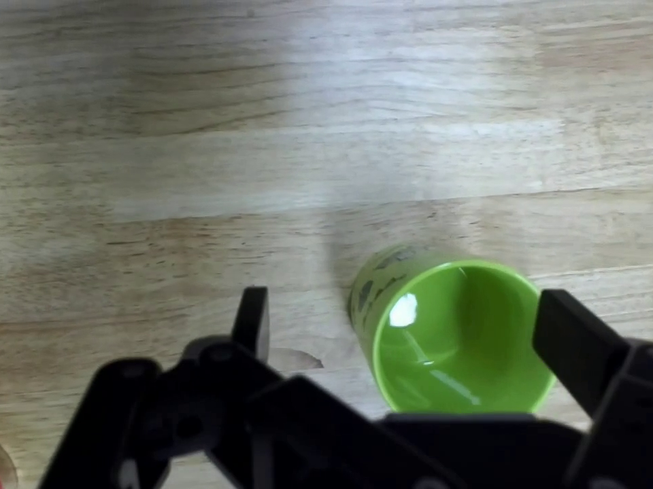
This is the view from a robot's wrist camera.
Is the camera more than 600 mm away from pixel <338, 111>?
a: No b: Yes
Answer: a
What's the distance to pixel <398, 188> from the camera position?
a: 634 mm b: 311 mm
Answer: b
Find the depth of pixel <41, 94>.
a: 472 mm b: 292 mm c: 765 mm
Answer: b
